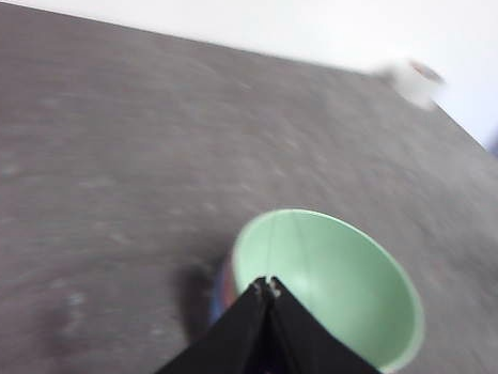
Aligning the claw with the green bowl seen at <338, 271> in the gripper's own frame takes 63 mm to the right and 147 mm down.
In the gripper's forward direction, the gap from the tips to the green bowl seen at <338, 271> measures 279 mm.
